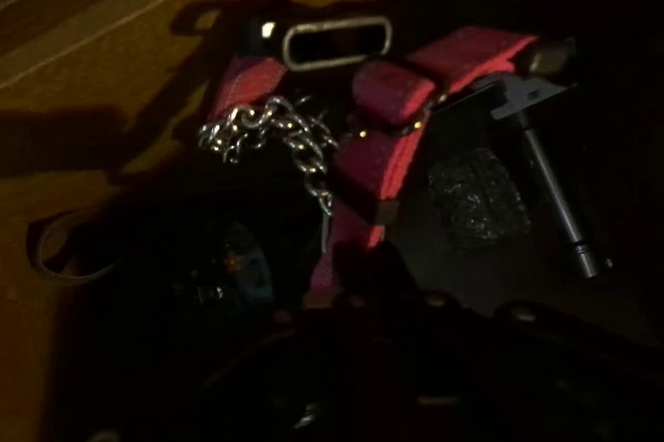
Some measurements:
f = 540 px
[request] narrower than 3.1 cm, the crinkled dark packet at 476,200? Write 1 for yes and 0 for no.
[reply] 0
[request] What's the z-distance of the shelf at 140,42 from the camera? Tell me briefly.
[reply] 18.5 cm.
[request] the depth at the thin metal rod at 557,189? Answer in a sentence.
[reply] I'd estimate 40.7 cm.
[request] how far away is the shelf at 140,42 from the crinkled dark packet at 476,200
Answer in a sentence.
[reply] They're about 33.7 cm apart.
